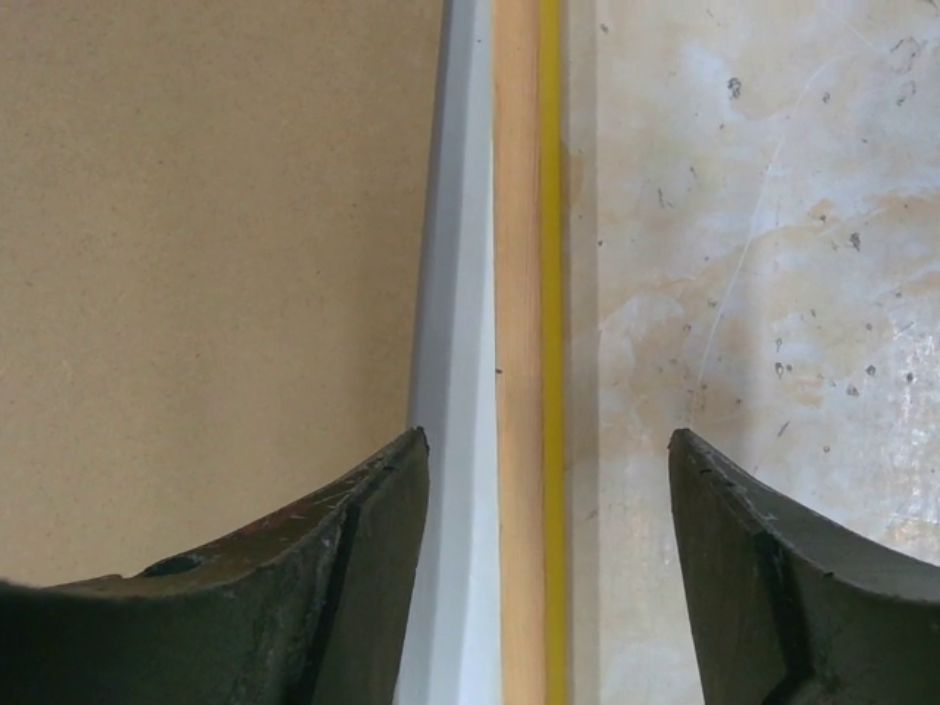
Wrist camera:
[request] Tell me the along-axis distance from the gripper's tips to the brown cardboard board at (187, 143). Tell me briefly.
[reply] 14.2 cm ahead.
[request] Find the left/right offset of the brown cardboard board relative to the tips of the gripper. Tell me briefly.
[reply] 14.4 cm left, more or less.
